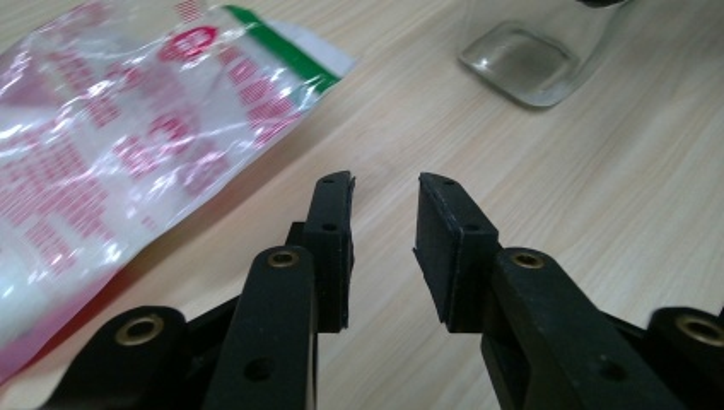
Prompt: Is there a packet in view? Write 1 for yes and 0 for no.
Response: 1

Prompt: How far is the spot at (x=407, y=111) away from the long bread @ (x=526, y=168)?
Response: Not in frame

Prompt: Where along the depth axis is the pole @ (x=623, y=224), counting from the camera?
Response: No pole in view

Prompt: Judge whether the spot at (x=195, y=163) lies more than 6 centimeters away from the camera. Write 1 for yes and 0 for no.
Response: 1

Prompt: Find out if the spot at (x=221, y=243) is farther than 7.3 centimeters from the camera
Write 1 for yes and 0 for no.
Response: 1

